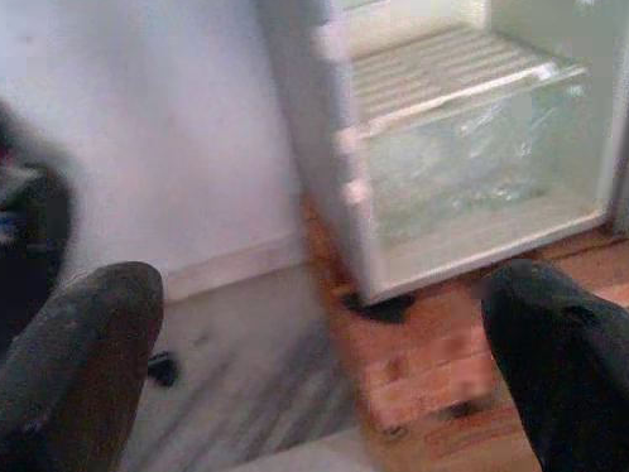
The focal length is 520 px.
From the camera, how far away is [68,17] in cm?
86.4

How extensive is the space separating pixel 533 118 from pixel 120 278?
0.872m

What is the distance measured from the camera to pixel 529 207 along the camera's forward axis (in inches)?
35.85

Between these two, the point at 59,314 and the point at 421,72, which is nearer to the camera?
the point at 59,314

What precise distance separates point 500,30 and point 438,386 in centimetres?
61.0

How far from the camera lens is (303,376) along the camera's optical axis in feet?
3.371

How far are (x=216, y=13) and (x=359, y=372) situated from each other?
66.9 centimetres

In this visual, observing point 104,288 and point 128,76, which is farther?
point 128,76

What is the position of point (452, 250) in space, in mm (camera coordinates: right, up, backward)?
(228, -25, -867)

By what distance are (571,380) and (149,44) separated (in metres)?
0.973

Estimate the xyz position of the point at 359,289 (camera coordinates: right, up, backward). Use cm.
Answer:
(6.9, -8.5, -81.0)

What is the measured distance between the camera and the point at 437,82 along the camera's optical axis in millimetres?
803

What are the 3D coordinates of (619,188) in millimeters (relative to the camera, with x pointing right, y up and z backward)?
(462, 71, -806)

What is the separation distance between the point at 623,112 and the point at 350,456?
670 mm

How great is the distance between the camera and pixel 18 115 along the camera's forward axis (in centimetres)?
91.0

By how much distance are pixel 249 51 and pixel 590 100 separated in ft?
1.914

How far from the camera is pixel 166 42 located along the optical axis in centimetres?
92.3

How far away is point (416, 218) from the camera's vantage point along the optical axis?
88.6 centimetres

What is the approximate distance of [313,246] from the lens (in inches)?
40.04

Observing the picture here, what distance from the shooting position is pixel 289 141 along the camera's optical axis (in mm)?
1074

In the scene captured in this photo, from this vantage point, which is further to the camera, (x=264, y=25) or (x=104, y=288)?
(x=264, y=25)
